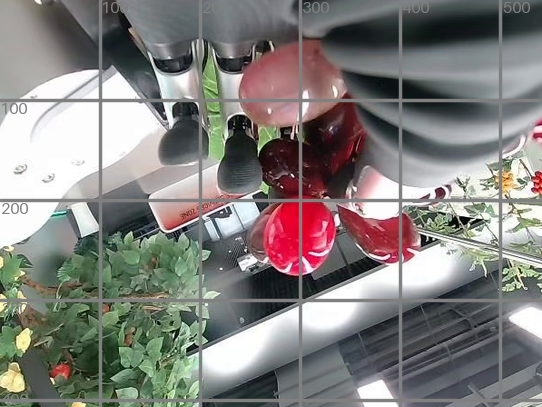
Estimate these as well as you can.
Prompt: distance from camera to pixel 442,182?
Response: About 71 millimeters

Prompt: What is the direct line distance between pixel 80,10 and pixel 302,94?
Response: About 78 millimeters

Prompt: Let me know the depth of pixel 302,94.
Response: About 84 millimeters

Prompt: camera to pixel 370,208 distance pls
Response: About 92 millimeters

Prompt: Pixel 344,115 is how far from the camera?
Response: About 106 millimeters

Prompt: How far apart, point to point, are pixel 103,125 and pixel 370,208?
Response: About 101 millimeters

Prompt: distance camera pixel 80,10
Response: About 96 millimeters

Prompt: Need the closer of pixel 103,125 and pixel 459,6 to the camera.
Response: Pixel 459,6

